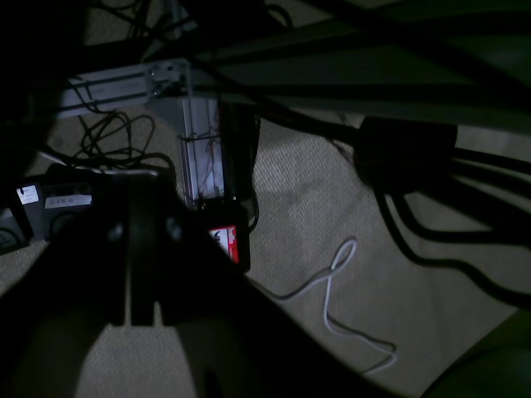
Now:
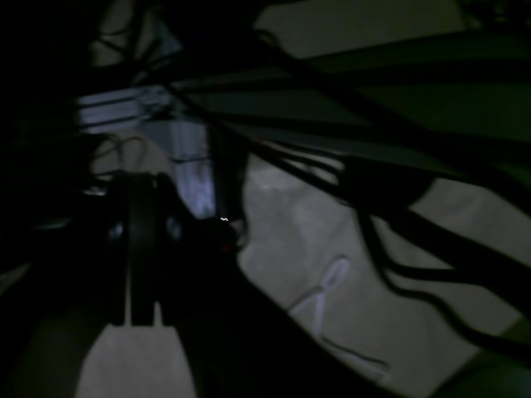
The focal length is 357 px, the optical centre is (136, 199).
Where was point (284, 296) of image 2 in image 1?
[293, 277]
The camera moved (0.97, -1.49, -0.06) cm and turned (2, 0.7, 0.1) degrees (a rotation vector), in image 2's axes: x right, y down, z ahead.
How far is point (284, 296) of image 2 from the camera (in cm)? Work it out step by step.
Same point in image 1: (293, 277)
Lens distortion: small
Corrected for the turn = (293, 277) rotated by (-2, -0.7, -0.1) degrees = (289, 289)
Parallax in y = 289 - 296 = -7 px, too small to triangulate
Depth ≈ 76.8 cm
